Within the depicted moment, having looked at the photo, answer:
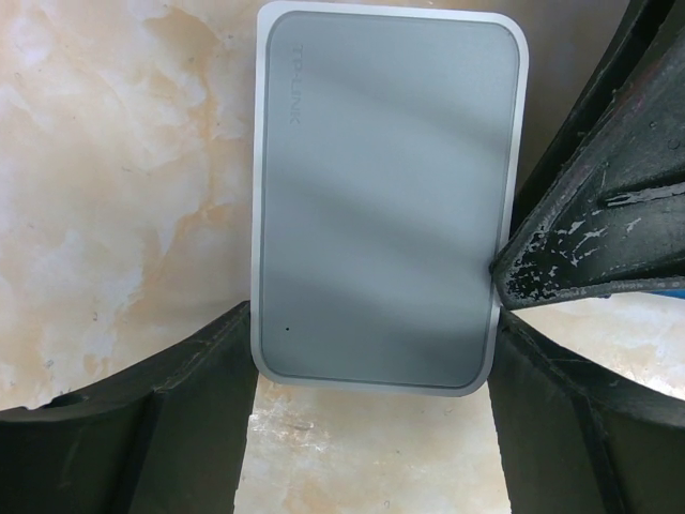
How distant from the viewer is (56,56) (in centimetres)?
14.1

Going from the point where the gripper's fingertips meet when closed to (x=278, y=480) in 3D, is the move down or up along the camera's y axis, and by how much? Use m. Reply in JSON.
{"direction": "down", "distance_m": 0.060}

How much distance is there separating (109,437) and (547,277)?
0.10 meters

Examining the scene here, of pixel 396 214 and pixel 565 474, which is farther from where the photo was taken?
pixel 396 214

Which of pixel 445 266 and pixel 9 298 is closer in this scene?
pixel 445 266

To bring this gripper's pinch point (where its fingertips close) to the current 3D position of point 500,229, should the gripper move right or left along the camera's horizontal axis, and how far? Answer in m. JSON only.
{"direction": "right", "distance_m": 0.033}

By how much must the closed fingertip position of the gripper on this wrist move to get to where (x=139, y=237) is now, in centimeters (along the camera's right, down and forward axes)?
(-7.3, -2.6, 0.1)

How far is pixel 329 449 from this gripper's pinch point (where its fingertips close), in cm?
5.3

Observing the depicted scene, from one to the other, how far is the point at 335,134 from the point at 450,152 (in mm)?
30

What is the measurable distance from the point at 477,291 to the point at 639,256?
0.04 m

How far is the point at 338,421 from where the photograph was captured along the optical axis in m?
0.16

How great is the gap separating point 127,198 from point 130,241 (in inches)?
0.53

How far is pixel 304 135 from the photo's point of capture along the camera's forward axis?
0.399 ft

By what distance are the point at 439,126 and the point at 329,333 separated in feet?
0.21

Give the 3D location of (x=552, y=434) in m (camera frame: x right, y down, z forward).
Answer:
(0.041, 0.035, 0.087)

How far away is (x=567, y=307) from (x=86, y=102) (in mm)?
170

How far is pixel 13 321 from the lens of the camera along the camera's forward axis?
0.15 metres

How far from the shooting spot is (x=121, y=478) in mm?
68

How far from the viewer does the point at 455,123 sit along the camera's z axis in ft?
0.39

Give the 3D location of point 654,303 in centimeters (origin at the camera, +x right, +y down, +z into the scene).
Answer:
(11.3, 1.7, 16.0)

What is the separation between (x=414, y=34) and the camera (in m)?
0.12

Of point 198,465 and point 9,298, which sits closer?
point 198,465

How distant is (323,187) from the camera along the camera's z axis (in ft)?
0.41

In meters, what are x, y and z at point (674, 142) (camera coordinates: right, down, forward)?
(0.070, -0.024, 0.093)

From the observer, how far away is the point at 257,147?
124 mm

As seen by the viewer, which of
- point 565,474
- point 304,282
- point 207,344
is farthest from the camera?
point 304,282

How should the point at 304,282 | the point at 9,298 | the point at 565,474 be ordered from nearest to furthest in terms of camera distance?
the point at 565,474 < the point at 304,282 < the point at 9,298
